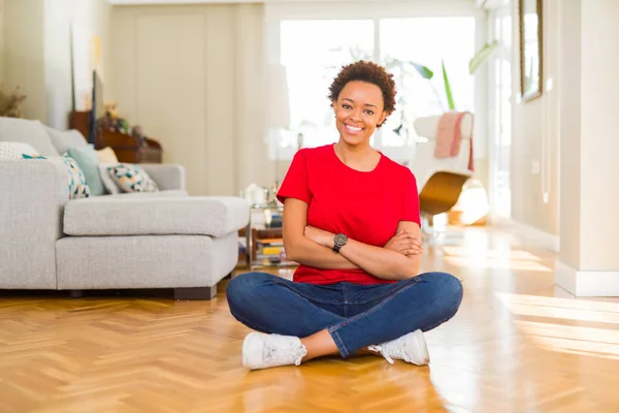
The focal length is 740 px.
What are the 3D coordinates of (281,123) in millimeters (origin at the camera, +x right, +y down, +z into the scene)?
(-264, -774, 6887)

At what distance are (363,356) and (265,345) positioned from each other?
34 centimetres

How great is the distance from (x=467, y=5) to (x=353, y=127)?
6.60 metres

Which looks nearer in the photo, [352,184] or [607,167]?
[352,184]

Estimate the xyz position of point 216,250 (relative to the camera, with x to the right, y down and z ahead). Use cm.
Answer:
(-43, 20, 340)

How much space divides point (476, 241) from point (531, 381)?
14.2 feet

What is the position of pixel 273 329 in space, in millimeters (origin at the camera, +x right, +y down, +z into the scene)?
(-102, 352, 2109)

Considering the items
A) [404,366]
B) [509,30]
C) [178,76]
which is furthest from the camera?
[178,76]

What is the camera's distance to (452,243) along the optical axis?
6.00 metres

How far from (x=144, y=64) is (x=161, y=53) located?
232 mm

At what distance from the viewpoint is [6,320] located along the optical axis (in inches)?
114

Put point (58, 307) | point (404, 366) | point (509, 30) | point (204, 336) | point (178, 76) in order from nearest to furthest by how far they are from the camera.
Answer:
point (404, 366) → point (204, 336) → point (58, 307) → point (509, 30) → point (178, 76)

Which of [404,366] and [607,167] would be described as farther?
[607,167]

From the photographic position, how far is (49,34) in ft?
20.4

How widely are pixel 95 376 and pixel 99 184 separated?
305 centimetres

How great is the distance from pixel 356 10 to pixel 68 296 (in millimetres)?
5800

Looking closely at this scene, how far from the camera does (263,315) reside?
2094mm

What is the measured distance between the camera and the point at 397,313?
2.05 m

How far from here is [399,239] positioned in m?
2.18

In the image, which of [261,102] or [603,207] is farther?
[261,102]

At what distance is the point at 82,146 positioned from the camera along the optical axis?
5543 millimetres

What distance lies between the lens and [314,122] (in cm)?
848

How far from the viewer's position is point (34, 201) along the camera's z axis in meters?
3.35
